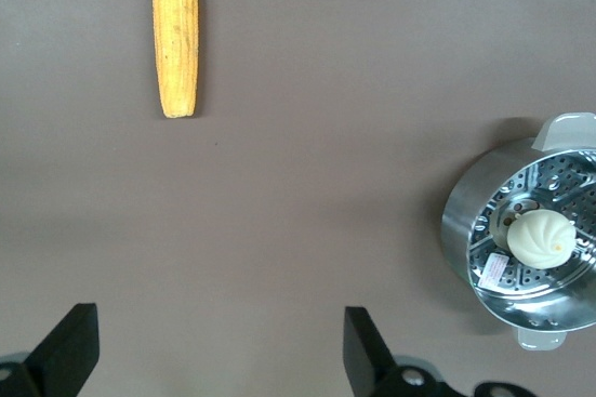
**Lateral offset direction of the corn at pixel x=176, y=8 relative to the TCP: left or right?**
left

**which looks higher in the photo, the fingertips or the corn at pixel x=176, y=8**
the corn at pixel x=176, y=8

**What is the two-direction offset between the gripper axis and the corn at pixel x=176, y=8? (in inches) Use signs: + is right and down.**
-2.8, -7.8

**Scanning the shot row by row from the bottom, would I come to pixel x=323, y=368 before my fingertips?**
yes

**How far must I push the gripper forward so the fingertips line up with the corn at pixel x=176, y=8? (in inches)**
12.9

